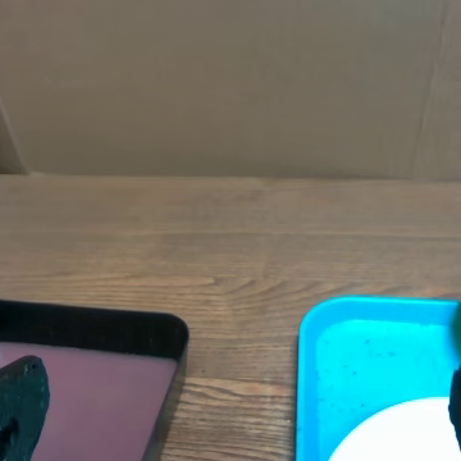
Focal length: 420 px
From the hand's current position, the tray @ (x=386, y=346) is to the right.
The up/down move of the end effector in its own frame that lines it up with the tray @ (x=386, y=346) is 5.8in down.
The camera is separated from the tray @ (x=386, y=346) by 12.6in.
